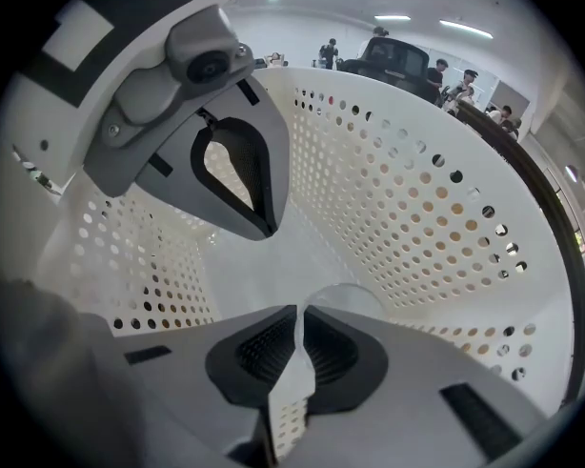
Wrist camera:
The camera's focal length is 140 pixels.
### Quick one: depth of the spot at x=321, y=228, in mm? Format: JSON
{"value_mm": 248}

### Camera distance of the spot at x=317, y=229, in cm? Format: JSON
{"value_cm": 25.5}

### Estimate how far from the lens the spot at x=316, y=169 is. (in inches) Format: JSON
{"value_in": 7.3}

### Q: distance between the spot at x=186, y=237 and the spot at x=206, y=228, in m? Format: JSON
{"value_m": 0.041}

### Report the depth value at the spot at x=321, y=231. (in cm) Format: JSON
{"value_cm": 25.0}

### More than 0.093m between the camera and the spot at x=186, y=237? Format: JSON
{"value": true}

